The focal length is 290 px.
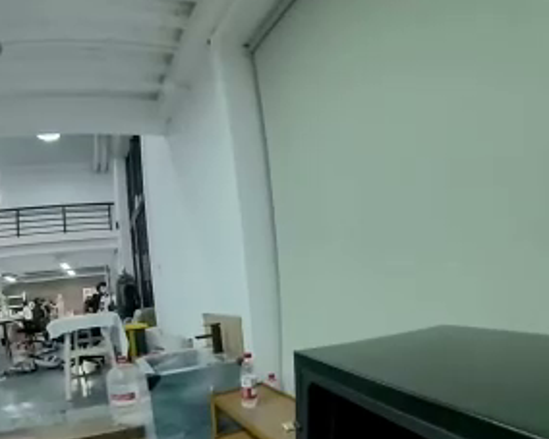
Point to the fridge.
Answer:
(490, 397)

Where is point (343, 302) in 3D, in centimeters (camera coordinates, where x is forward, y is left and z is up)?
(117.1, -28.7, -32.4)

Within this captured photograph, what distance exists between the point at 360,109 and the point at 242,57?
0.95 m

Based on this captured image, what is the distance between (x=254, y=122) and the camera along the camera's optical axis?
1.67 m

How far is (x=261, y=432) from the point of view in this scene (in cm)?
78.5

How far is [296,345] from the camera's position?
1.36m

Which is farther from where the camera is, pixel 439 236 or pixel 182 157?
pixel 182 157

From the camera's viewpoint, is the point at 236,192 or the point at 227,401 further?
the point at 236,192

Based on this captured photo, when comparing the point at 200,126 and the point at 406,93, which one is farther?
the point at 200,126

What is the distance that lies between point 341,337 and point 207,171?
4.108 feet

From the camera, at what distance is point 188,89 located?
217.0 cm

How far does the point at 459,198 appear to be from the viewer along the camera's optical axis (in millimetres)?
848

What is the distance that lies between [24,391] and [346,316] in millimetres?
3321

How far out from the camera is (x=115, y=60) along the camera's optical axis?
78.22 inches

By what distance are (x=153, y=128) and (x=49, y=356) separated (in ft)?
11.56

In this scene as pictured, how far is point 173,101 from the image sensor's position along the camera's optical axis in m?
2.37

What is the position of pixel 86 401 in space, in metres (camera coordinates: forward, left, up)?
(1.904, 1.674, -1.570)

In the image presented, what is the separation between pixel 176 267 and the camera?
95.69 inches
